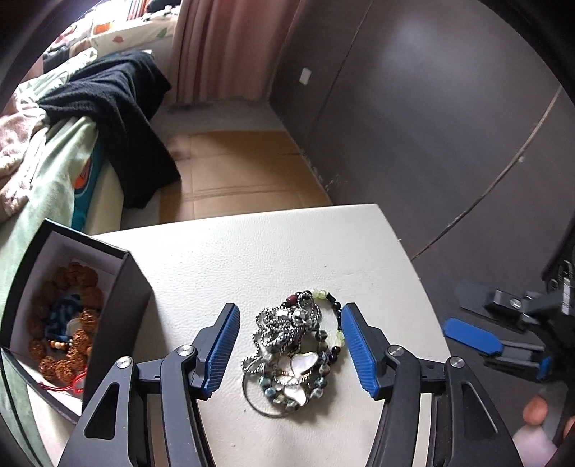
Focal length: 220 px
The surface at 253,166 and the surface at 347,354: which one is nearer to the camera?
The surface at 347,354
The surface at 316,168 and the surface at 287,366: which one is nearer to the camera?
The surface at 287,366
The surface at 392,173 and the surface at 317,142: which one is nearer to the camera?
The surface at 392,173
So how far away from us is the surface at 244,158 in this picture in metres?
~0.946 metres
